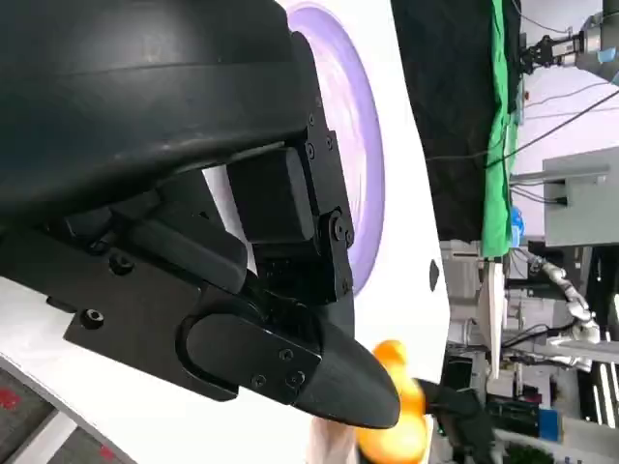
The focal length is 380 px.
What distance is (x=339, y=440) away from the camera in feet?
1.010

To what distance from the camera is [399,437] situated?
0.312m

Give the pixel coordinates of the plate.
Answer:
(359, 144)

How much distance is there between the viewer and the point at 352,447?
32.2cm

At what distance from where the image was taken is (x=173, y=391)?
173mm

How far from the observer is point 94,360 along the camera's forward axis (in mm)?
140

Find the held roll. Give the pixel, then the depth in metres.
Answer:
(405,441), 0.313 metres
